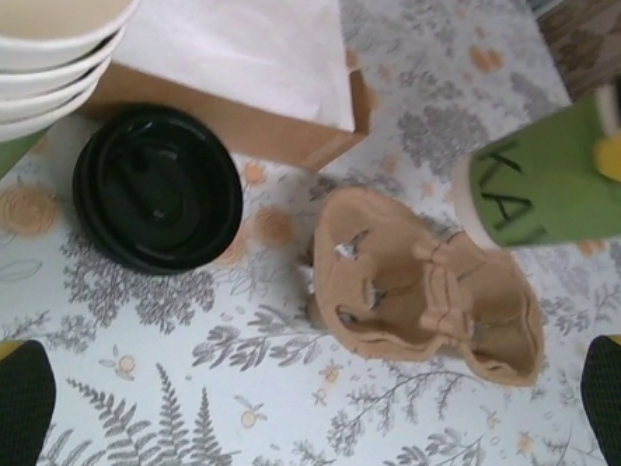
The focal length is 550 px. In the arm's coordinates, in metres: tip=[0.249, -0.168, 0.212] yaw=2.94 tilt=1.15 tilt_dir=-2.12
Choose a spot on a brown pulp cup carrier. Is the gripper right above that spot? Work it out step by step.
Brown pulp cup carrier: pixel (400, 292)
Spot straight below the gripper: (28, 457)
Error right in the image ≈ 0.206 m
Error up in the image ≈ 0.109 m
Image right, in the arm's axes = (cos(yaw), sin(yaw)) = (cos(2.94), sin(2.94)) = (-0.980, 0.200)
Image up, in the arm's axes = (-sin(yaw), cos(yaw)) = (-0.200, -0.980)
Move = error right × image right + error up × image up = 0.206 × (-0.980, 0.200) + 0.109 × (-0.200, -0.980) = (-0.224, -0.066) m
Target = tip + move = (0.249, -0.168) + (-0.224, -0.066) = (0.025, -0.234) m
Length of the move = √((-0.224)² + (-0.066)²) = 0.234 m
Lined up (within 0.02 m)? 0.234 ≥ 0.02, so no
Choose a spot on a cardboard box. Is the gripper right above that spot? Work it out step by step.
Cardboard box: pixel (260, 134)
Spot straight below the gripper: (28, 457)
Error right in the image ≈ 0.082 m
Error up in the image ≈ 0.182 m
Image right, in the arm's axes = (cos(yaw), sin(yaw)) = (cos(2.94), sin(2.94)) = (-0.980, 0.200)
Image up, in the arm's axes = (-sin(yaw), cos(yaw)) = (-0.200, -0.980)
Move = error right × image right + error up × image up = 0.082 × (-0.980, 0.200) + 0.182 × (-0.200, -0.980) = (-0.117, -0.162) m
Target = tip + move = (0.249, -0.168) + (-0.117, -0.162) = (0.132, -0.330) m
Length of the move = √((-0.117)² + (-0.162)²) = 0.200 m
Lined up (within 0.02 m)? 0.200 ≥ 0.02, so no
